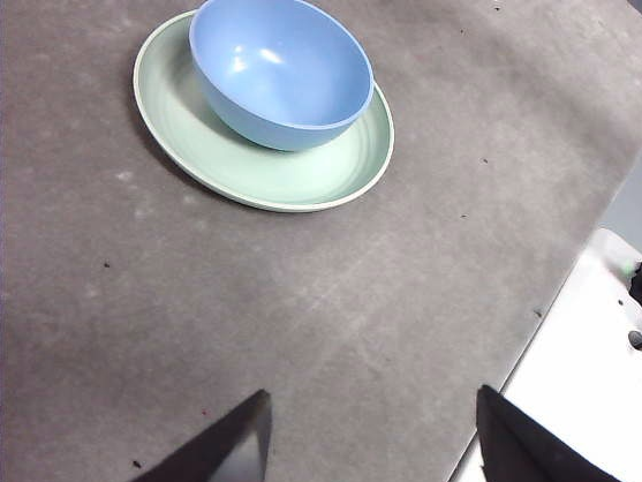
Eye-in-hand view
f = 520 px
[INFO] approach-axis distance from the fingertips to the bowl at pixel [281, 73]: 0.375 metres.
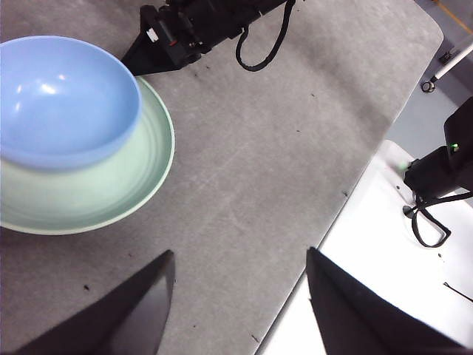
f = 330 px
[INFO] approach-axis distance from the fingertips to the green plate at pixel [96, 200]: 0.166 metres.
